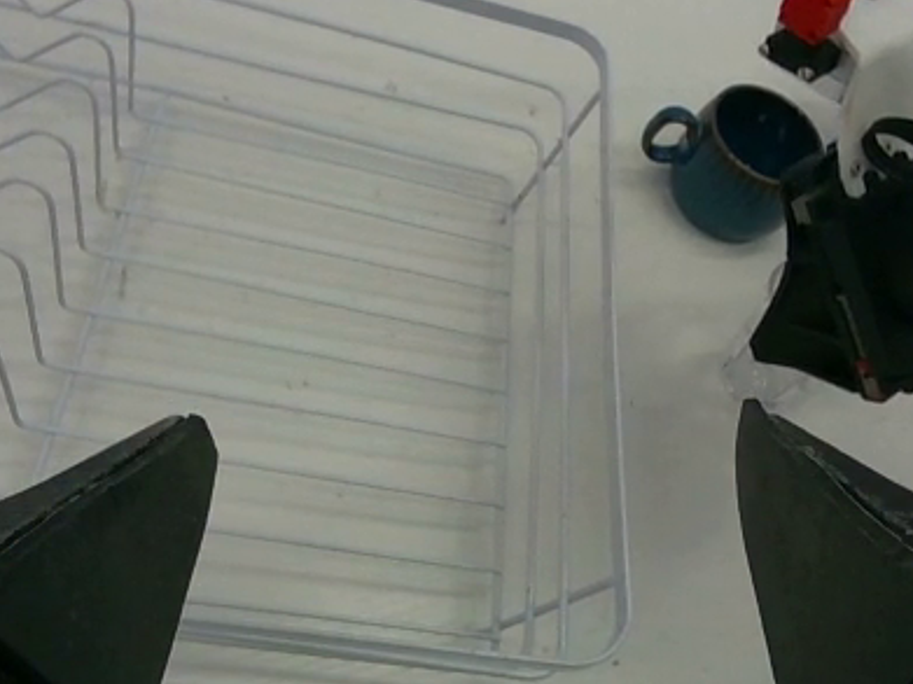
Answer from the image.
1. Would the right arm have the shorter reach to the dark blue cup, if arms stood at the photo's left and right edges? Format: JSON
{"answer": "yes"}
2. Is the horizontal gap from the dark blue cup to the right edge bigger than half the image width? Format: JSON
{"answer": "no"}
